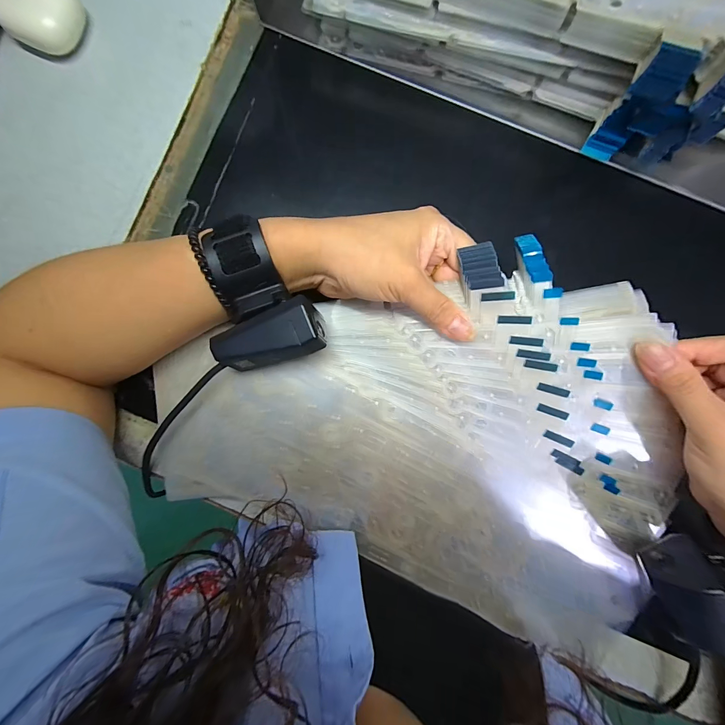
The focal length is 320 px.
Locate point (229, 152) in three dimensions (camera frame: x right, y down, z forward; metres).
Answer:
(-0.106, -0.167, 0.254)

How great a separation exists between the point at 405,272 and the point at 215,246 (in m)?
0.111

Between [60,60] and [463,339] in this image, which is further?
[60,60]

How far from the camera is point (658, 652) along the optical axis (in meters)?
0.241

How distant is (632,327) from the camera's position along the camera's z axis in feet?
0.649

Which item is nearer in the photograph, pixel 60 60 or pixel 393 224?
pixel 393 224

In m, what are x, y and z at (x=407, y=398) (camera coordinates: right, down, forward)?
(0.033, 0.026, 0.231)

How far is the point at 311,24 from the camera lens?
10.08 inches

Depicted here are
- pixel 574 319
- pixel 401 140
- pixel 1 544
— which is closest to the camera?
pixel 1 544

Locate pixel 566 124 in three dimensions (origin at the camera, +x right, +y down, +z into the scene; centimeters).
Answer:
(15.7, -18.4, 24.7)

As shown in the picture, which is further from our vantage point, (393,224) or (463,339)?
(463,339)

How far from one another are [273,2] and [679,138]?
31.0 cm

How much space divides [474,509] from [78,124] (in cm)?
42.7

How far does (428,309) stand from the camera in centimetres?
20.1

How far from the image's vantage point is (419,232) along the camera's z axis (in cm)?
19.4

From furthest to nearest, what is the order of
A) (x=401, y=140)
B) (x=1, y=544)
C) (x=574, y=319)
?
(x=401, y=140), (x=574, y=319), (x=1, y=544)

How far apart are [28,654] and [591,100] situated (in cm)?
42.7

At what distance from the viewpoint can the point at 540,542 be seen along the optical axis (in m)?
0.236

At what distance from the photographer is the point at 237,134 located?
0.254 metres

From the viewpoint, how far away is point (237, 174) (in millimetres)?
254

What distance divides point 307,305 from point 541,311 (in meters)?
0.148

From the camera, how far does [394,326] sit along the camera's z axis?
0.226 metres

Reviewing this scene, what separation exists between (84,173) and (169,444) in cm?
22.2
